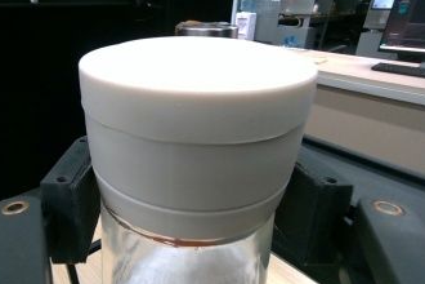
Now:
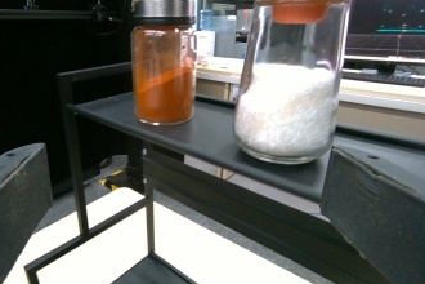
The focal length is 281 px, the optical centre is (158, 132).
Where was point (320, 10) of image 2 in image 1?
moved
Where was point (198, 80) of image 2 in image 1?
hidden
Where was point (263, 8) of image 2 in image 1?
moved
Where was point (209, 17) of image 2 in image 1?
out of view
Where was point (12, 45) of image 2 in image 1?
[53, 31]
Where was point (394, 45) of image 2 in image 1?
out of view
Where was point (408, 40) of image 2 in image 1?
out of view
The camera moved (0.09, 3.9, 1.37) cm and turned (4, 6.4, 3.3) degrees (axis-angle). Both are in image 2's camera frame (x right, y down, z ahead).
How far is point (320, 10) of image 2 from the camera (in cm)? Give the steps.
Match in image 1: it moved, so can't triangulate
Estimated depth ≈ 15.1 cm
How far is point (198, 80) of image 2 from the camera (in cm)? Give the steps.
Match in image 1: hidden, so can't triangulate
Estimated depth ≈ 181.6 cm
